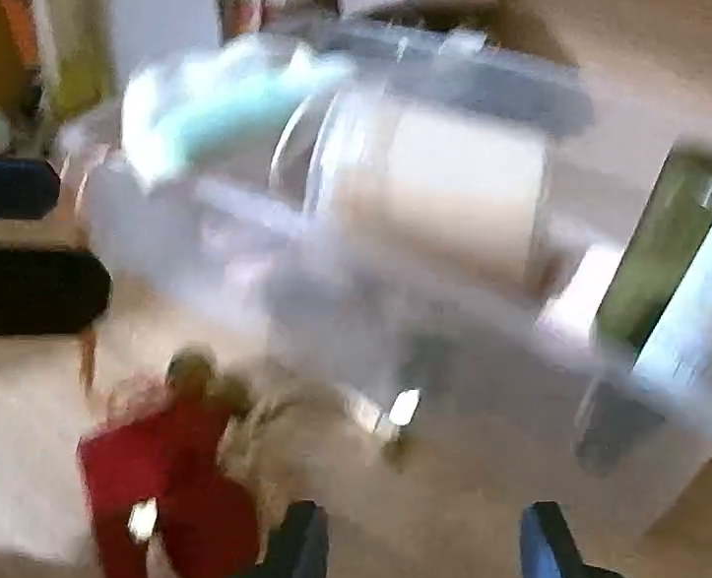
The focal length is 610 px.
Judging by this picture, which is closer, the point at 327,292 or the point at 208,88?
the point at 327,292

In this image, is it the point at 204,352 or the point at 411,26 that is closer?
the point at 204,352

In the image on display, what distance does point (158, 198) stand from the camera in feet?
0.66

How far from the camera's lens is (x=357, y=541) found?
0.570 feet

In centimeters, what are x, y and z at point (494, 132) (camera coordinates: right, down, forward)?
(4.1, -4.8, 17.7)

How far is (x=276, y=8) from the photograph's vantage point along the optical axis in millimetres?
329

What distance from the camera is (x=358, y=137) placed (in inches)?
6.74

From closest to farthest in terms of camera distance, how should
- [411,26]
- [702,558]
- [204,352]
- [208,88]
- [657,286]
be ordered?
[657,286]
[702,558]
[208,88]
[204,352]
[411,26]

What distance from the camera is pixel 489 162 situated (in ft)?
0.56

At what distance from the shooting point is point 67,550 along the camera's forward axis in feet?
0.56

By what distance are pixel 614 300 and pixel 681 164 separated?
3.6 centimetres

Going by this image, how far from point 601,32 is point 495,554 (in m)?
0.31

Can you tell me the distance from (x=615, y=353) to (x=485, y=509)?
0.253 feet

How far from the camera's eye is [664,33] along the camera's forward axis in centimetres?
30.5

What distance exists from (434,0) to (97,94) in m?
0.26

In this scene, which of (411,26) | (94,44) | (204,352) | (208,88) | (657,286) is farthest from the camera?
(94,44)

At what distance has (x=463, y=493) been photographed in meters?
0.18

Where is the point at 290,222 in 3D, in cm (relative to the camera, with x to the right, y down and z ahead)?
(-1.8, -1.9, 16.9)

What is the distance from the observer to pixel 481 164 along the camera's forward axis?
0.17 metres

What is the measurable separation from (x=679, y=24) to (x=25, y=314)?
1.147ft

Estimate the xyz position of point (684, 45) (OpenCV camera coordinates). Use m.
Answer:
(0.186, -0.150, 0.300)

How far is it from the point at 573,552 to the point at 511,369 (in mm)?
65

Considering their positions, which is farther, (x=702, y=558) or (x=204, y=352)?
(x=204, y=352)
